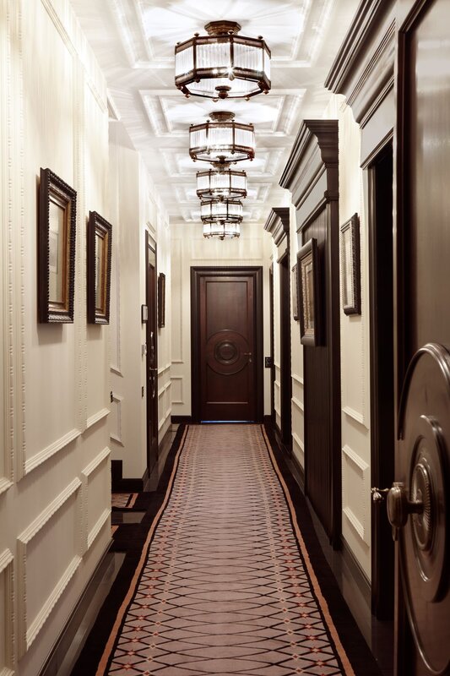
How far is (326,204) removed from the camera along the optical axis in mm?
4562

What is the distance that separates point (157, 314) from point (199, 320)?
2.79 meters

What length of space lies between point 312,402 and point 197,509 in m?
1.28

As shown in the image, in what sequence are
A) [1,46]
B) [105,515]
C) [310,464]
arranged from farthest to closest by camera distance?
[310,464] → [105,515] → [1,46]

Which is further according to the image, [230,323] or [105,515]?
[230,323]

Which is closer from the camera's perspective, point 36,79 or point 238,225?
point 36,79

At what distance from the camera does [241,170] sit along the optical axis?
716 cm

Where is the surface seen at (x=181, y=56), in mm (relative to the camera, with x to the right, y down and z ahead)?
(-227, -1485, 3688)

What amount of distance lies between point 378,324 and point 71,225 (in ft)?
4.92

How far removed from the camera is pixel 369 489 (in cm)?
349

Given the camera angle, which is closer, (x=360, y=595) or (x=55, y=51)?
(x=55, y=51)

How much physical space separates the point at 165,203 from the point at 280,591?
6327 millimetres

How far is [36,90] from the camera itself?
2.69 meters

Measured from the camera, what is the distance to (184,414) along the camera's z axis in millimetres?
10820

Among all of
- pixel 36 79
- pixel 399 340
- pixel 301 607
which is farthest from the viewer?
pixel 301 607

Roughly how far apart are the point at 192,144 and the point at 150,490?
3.01 meters

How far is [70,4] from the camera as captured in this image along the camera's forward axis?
343cm

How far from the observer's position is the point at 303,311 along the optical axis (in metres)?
5.59

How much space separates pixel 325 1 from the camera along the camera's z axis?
3555 mm

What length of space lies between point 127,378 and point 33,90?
12.8 feet

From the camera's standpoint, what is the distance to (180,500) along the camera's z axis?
5.92 metres

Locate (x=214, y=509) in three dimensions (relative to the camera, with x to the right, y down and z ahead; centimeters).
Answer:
(-8, 138, 566)

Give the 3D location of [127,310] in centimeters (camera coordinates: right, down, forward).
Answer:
(-88, -25, 627)
